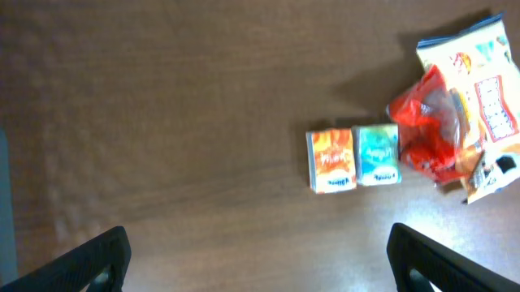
Identify whether the teal packet is left or right of the gripper in the image. -> right
Quick check: fingertips to the teal packet, along the approach axis, how far (m)? -> 0.220m
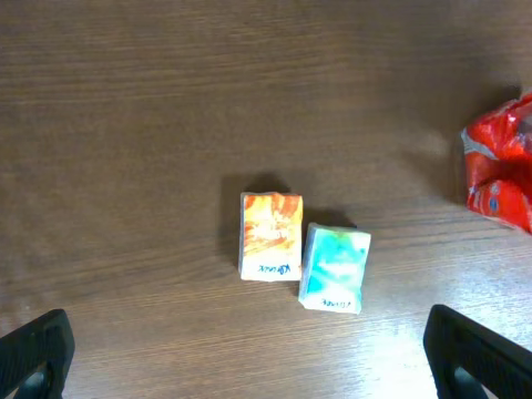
Identify whether the red bag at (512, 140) is left or right of the gripper in the image. -> right
Quick check: fingertips to the red bag, along the approach axis, how far (m)? -> 0.232m
